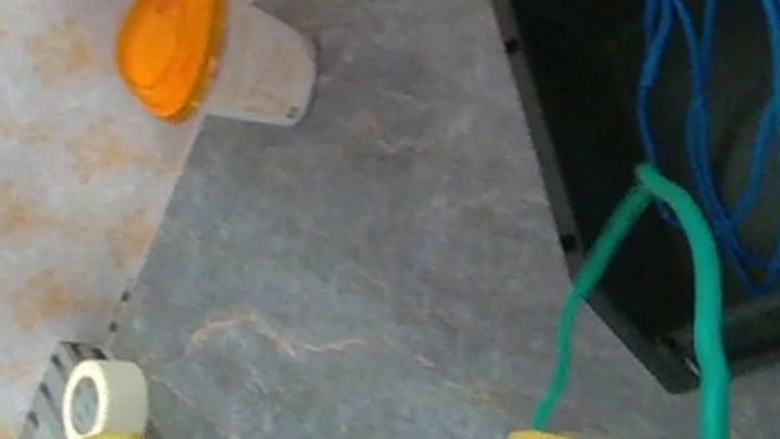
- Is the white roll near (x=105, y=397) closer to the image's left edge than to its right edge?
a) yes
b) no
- a
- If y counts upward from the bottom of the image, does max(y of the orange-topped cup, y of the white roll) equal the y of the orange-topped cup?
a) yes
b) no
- a
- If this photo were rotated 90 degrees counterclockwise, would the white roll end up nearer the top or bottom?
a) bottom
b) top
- a
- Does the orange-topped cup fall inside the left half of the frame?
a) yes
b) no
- a
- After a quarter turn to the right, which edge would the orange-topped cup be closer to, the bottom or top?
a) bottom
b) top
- b
